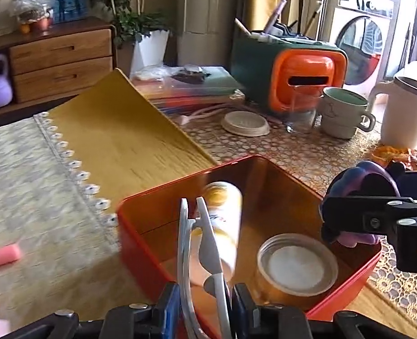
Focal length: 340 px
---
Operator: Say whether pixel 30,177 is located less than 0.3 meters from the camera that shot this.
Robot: No.
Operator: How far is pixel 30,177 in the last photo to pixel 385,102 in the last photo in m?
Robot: 0.618 meters.
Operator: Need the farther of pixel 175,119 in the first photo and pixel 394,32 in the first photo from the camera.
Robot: Pixel 394,32 in the first photo.
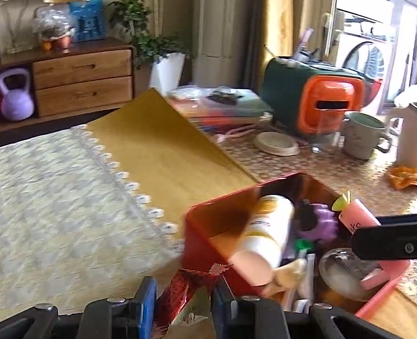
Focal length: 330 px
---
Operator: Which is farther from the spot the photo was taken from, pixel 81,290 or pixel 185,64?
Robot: Pixel 185,64.
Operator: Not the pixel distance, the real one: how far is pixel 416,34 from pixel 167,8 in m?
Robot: 2.090 meters.
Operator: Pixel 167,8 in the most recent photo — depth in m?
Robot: 1.706 meters.
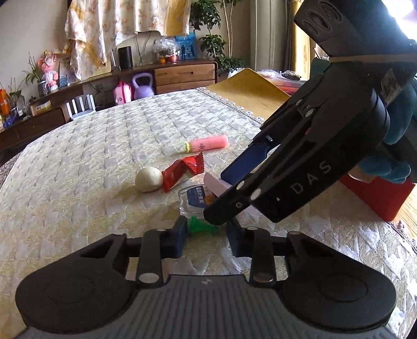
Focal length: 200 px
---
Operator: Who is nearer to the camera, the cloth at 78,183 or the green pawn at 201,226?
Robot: The green pawn.
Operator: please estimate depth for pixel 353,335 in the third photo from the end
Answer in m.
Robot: 0.073 meters.
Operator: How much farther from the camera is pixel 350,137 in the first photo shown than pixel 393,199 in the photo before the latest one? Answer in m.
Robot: 0.094 meters.
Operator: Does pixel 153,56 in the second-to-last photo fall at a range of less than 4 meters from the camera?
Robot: Yes.
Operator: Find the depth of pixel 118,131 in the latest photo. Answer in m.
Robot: 0.340 meters.
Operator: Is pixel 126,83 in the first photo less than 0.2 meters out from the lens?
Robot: No.
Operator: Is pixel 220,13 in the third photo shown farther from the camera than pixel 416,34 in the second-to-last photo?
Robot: No.
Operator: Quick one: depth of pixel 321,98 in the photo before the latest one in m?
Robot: 0.606 meters.
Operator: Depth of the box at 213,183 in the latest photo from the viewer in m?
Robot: 0.163 meters.
